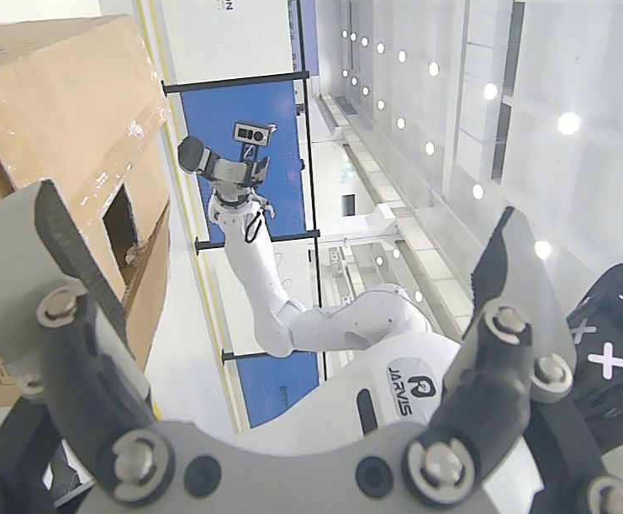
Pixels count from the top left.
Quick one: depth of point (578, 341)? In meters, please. 0.53
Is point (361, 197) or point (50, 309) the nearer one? point (50, 309)
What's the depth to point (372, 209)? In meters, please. 7.30
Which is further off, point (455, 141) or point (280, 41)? point (455, 141)
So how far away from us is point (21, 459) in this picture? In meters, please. 0.07
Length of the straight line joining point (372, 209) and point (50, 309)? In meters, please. 7.37
